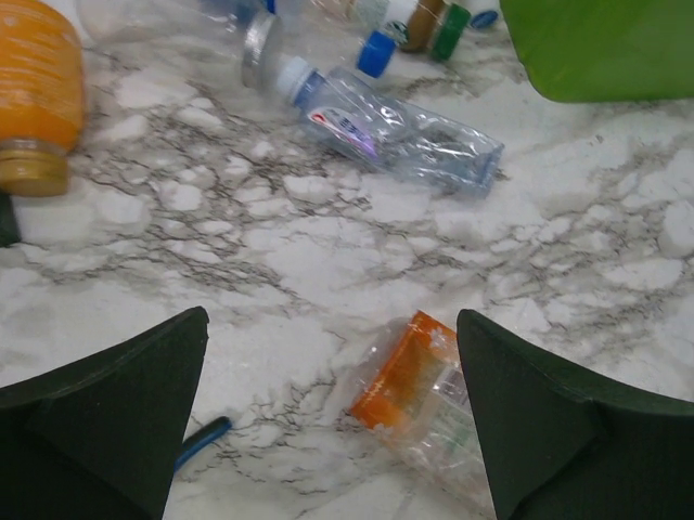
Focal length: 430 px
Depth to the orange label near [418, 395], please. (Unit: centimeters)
25.9
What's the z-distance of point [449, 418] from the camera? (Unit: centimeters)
25.7
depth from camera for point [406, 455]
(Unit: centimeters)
24.9
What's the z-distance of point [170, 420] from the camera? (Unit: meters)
0.117
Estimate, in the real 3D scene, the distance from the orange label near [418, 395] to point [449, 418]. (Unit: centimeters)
2.3
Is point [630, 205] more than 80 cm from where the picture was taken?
Nope
